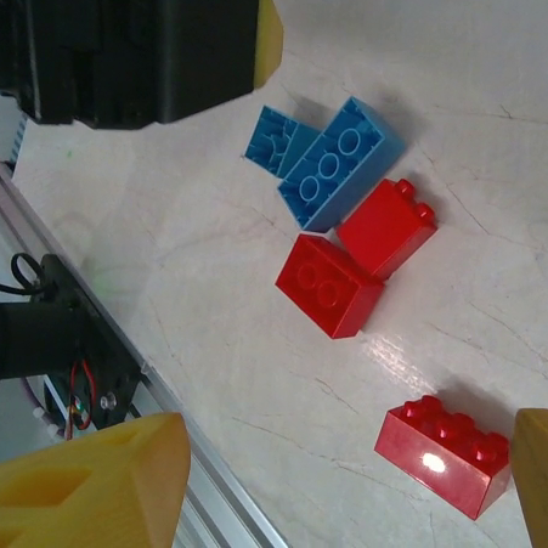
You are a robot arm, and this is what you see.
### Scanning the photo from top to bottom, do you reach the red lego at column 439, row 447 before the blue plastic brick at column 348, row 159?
no

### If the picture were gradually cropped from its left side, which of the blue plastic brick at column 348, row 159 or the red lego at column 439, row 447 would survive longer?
the red lego

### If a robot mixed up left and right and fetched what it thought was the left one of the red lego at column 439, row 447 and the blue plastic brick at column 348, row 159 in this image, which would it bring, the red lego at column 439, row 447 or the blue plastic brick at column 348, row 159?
the red lego

